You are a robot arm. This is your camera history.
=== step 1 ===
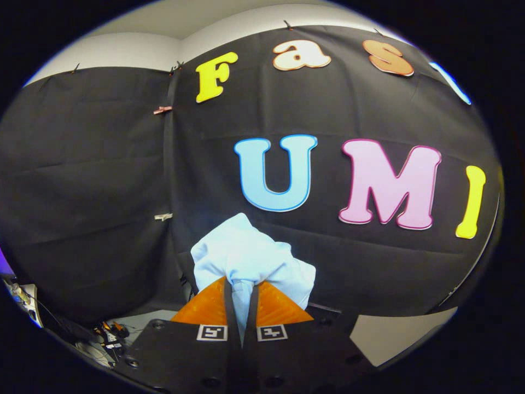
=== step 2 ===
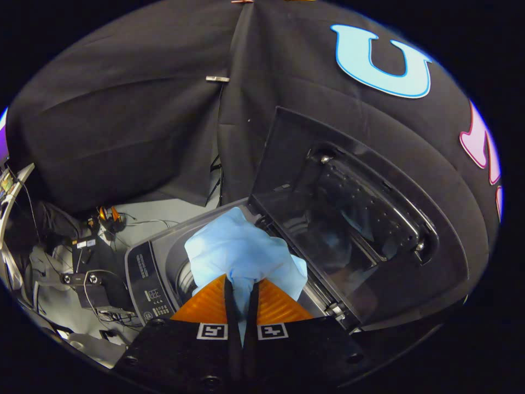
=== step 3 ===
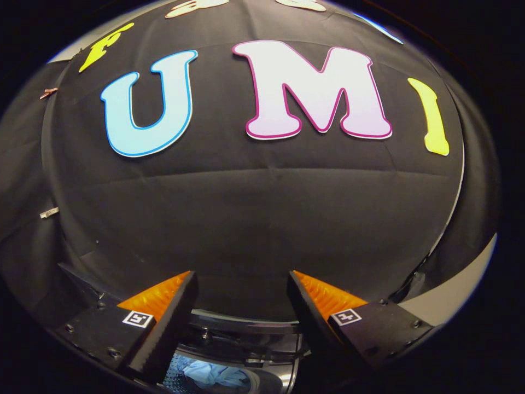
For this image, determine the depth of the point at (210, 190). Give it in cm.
41.2
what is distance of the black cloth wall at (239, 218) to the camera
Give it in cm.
43.5
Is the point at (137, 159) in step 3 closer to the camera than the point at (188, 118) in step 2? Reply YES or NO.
YES
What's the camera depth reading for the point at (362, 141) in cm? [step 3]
35.9
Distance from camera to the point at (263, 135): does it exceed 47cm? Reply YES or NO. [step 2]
YES
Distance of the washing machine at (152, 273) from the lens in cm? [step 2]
23.7
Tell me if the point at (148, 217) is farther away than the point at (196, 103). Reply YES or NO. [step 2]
YES
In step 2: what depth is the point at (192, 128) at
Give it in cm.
78.2
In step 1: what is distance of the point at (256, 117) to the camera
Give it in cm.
66.7
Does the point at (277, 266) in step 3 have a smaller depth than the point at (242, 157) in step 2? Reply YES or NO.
YES
